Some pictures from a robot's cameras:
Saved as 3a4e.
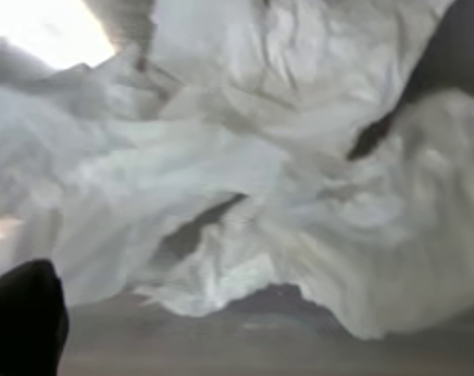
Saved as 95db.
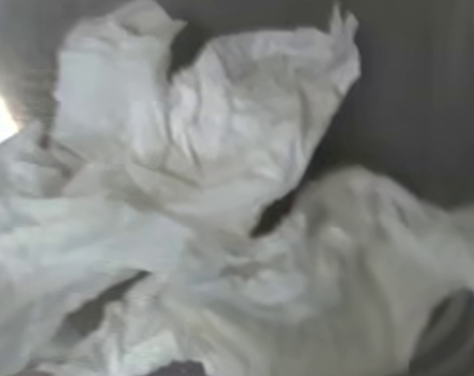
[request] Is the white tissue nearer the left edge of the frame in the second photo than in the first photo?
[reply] Yes
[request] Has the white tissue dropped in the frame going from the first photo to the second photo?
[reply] Yes
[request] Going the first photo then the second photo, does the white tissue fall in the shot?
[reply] Yes
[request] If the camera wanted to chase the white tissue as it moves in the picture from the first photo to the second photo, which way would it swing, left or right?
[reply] Left
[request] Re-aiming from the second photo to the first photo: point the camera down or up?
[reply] Down
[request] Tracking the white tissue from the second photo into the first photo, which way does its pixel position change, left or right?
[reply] Right
